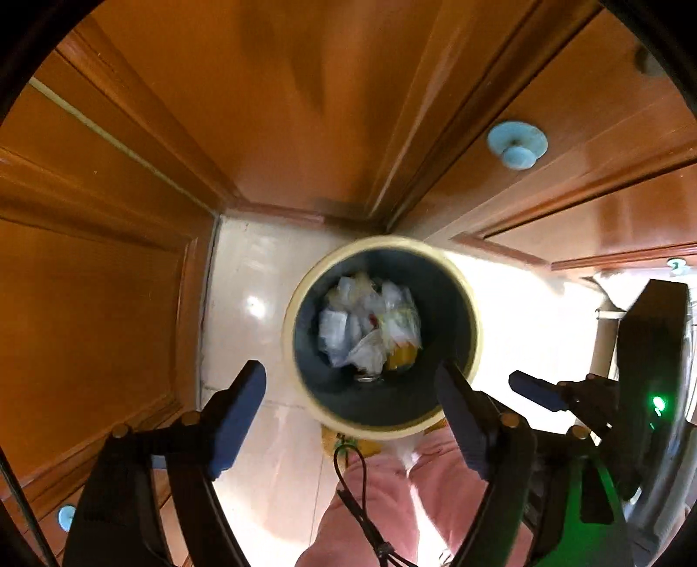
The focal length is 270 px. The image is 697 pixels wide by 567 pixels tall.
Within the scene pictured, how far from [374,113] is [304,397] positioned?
276 mm

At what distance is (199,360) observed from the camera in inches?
19.38

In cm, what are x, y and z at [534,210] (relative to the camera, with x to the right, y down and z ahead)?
(21.3, -9.7, 24.0)

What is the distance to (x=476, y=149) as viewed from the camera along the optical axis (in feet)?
0.461

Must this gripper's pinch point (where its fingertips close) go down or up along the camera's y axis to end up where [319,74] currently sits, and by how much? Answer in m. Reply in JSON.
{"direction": "up", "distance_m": 0.154}

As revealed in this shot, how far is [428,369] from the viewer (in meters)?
0.402

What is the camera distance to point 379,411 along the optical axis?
0.359 m

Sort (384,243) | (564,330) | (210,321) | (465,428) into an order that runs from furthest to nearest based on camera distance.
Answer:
(564,330) → (210,321) → (384,243) → (465,428)

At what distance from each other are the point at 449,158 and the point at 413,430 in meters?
0.294

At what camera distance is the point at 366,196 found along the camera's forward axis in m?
0.291

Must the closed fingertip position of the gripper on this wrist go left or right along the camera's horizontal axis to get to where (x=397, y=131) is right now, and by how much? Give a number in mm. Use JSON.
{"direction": "right", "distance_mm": 34}

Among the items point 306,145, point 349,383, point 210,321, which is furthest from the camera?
point 210,321

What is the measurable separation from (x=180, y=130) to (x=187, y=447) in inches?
9.26

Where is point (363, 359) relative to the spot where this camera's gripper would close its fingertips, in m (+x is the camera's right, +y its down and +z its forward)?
(0.028, 0.078, 0.335)

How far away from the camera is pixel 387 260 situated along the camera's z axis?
36.9 centimetres

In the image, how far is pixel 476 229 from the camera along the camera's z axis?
1.187 ft

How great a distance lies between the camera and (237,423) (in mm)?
83

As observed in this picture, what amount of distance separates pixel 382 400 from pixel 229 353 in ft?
1.065

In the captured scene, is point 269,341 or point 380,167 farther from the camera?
point 269,341

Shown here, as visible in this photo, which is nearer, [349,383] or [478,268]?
[349,383]

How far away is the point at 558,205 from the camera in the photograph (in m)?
0.202

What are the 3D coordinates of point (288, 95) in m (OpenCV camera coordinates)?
(-0.036, -0.123, 0.130)

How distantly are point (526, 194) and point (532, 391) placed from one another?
0.560ft

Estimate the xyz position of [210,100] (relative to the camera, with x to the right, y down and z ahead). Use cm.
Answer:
(-9.4, -13.4, 13.0)

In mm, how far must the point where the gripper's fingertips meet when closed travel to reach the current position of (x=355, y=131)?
154

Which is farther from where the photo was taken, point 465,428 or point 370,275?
point 370,275

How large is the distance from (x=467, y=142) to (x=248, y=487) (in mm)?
756
